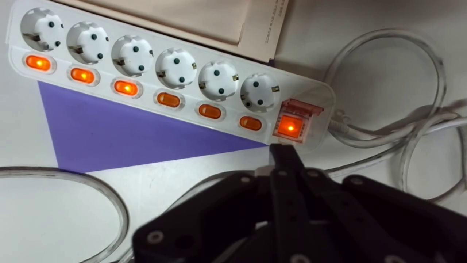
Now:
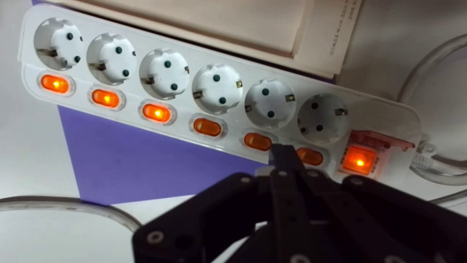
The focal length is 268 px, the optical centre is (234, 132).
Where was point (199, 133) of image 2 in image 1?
[161, 105]
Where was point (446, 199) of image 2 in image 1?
[363, 162]
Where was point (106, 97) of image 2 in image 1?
[83, 74]
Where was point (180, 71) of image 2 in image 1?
[146, 54]
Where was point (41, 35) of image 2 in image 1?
[26, 22]
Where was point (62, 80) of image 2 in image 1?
[44, 59]
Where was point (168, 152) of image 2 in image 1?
[137, 125]
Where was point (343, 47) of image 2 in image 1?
[275, 37]
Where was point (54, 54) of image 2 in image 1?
[37, 39]
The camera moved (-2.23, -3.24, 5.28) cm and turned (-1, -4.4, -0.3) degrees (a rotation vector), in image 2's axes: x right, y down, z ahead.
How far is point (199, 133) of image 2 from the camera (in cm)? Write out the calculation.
In image 1: (161, 105)
Lens distortion: small
Without the rotation = (161, 105) rotated by (1, 4.4, 0.3) degrees = (183, 100)
Disparity in y = 100 − 133 = -33 px
Pixels from centre = 100 − 132 = -32 px
Depth = (focal length × move down − pixels from centre × move ahead) ÷ disparity = (268 × (-3.24) − (-32) × 5.28) ÷ (-33) = (-868.32 − (-168.96)) ÷ (-33) = -699.36 ÷ (-33) = 21.2 cm
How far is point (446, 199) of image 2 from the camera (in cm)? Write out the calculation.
In image 1: (363, 162)
Lens distortion: small
Without the rotation = (363, 162) rotated by (1, 4.4, 0.3) degrees = (389, 159)
Disparity in x = 389 − 446 = -57 px
Pixels from centre = 389 − 234 = 155 px
Depth = (focal length × move right − pixels from centre × move ahead) ÷ disparity = (268 × (-2.23) − 155 × 5.28) ÷ (-57) = (-597.64 − 818.4) ÷ (-57) = -1416.04 ÷ (-57) = 24.8 cm
